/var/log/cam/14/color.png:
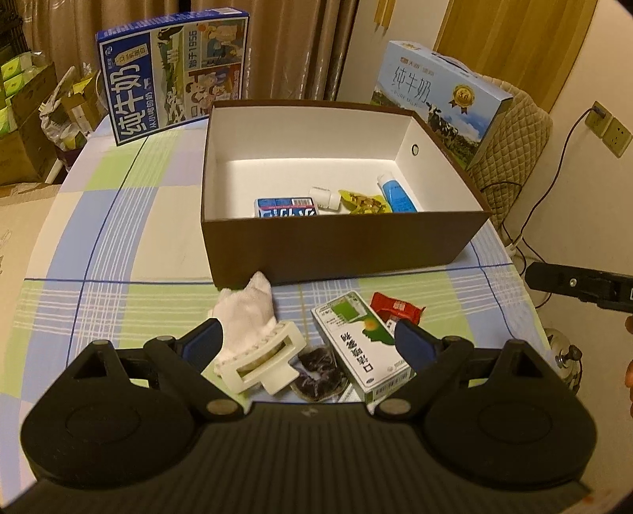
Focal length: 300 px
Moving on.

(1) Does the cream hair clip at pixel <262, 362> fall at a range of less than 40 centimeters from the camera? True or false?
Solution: True
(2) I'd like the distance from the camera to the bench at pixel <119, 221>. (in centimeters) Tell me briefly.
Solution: Approximately 36.6 centimeters.
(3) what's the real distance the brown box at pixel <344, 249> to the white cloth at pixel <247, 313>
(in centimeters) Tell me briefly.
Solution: Approximately 12.2 centimeters.
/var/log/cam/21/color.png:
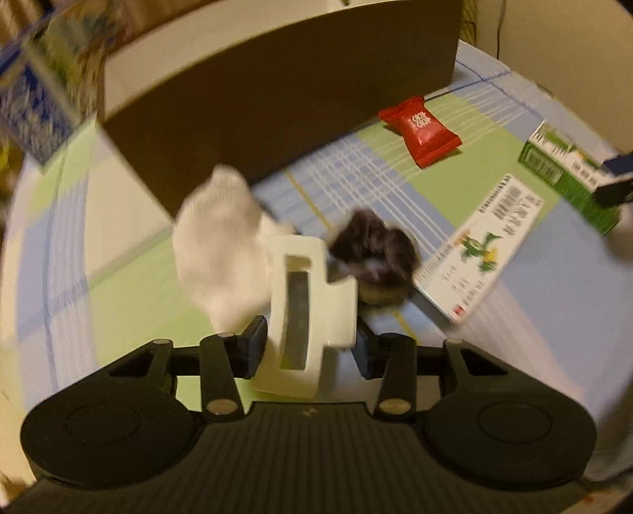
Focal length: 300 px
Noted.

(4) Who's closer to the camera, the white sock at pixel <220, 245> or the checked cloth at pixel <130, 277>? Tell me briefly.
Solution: Looks like the white sock.
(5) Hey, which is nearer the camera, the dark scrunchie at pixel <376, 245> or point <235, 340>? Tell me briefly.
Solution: Going with point <235, 340>.
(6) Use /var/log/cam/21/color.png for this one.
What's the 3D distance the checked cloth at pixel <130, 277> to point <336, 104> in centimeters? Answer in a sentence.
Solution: It's about 22.3 centimeters.
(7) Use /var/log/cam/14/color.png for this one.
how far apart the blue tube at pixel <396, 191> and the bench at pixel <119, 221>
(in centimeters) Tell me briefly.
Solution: 43.3 centimeters
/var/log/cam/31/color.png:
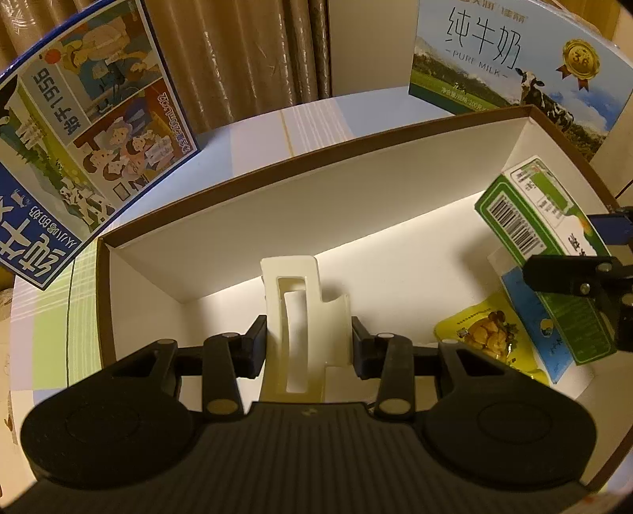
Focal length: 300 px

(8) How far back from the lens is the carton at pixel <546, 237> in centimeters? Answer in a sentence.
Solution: The carton at pixel <546, 237> sits about 10.7 centimeters away.
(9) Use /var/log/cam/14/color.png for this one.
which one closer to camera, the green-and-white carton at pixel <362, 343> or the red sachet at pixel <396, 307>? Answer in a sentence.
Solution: Pretty sure it's the green-and-white carton.
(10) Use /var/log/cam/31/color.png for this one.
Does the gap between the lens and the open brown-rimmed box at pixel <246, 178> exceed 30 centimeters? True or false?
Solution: False
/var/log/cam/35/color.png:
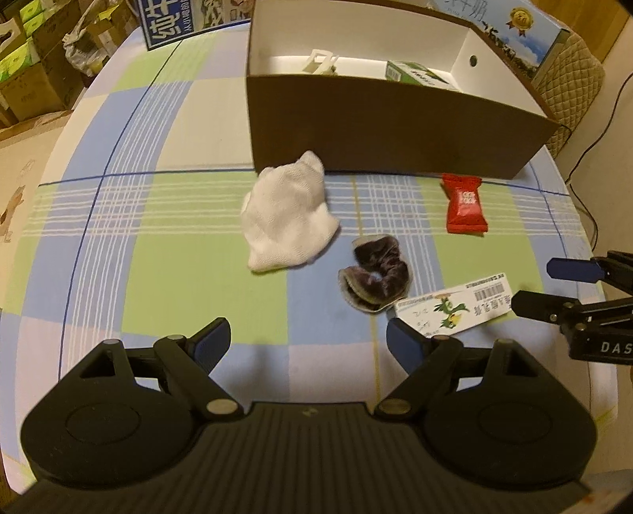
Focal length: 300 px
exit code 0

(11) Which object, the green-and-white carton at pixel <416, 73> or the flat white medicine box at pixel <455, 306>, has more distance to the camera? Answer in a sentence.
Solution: The green-and-white carton, it's more distant.
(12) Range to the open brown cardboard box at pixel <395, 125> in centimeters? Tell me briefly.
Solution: Somewhere near 23.9 centimeters.
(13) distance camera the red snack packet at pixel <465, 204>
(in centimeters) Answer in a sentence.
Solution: Its depth is about 27.6 centimeters.
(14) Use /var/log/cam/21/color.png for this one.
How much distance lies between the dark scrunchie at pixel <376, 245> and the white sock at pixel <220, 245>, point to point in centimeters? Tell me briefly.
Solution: Roughly 9.0 centimeters in a straight line.
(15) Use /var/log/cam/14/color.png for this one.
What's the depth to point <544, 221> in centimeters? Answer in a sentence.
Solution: That's 74.5 centimeters.
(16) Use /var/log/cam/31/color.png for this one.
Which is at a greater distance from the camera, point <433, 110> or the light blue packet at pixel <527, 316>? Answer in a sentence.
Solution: It's point <433, 110>.
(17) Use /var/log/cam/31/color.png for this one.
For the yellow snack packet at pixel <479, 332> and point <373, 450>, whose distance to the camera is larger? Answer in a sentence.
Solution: The yellow snack packet at pixel <479, 332> is further.
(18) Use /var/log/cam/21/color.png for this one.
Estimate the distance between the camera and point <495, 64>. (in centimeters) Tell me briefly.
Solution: About 30.7 centimeters.
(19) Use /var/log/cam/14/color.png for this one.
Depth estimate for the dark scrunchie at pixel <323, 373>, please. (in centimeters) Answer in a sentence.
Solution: It's roughly 26.5 centimeters from the lens.
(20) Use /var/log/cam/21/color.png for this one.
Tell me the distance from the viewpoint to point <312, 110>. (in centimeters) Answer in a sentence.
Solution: It's about 21.3 centimeters away.
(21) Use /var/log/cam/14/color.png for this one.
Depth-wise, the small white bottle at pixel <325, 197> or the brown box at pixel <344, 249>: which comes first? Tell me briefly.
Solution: The brown box.
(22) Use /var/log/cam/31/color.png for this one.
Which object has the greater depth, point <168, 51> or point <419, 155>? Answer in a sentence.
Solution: My answer is point <168, 51>.
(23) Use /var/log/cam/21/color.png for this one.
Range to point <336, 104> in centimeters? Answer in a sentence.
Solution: I'd estimate 22.2 centimeters.
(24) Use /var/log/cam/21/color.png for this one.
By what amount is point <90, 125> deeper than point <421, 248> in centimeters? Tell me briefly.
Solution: 16.3 centimeters behind.
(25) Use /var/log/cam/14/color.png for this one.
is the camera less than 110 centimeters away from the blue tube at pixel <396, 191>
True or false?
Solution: True
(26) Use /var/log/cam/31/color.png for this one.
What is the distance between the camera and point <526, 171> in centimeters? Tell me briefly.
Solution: Roughly 12.3 centimeters from the viewpoint.
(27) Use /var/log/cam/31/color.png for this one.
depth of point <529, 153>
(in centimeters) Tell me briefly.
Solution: Approximately 20.4 centimeters.
